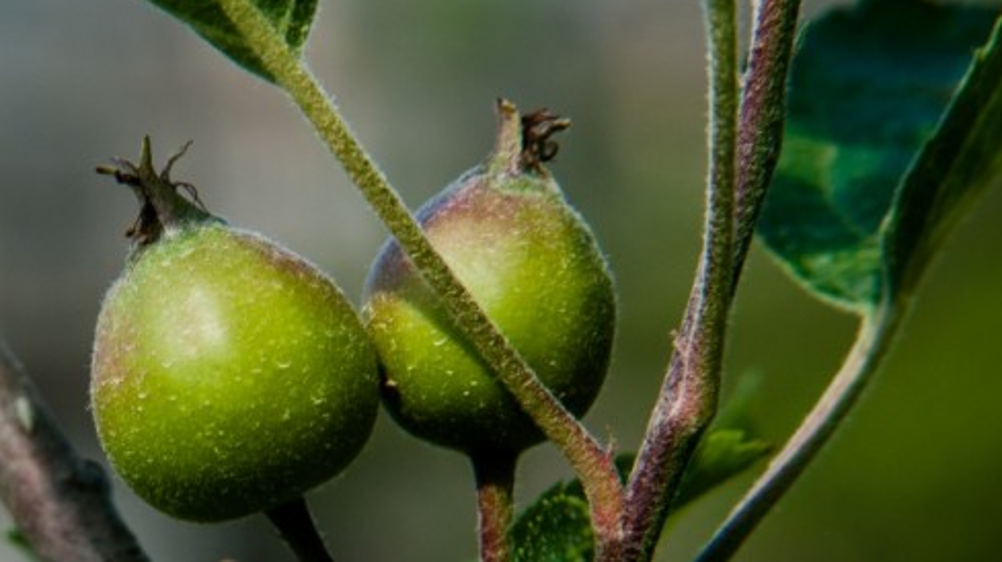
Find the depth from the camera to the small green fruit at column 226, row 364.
About 249 mm.

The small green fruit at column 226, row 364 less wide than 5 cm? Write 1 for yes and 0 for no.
1

